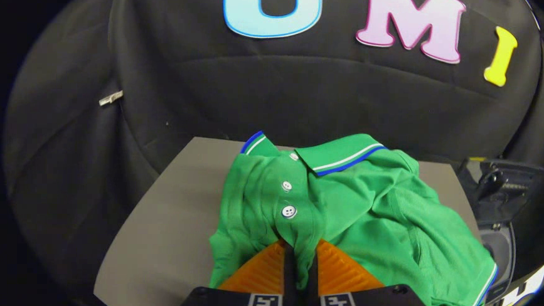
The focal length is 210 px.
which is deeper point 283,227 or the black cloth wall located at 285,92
black cloth wall located at 285,92
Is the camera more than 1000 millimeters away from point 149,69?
no
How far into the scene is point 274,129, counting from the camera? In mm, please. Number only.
753
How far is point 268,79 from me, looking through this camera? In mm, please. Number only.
615
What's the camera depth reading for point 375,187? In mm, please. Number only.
143
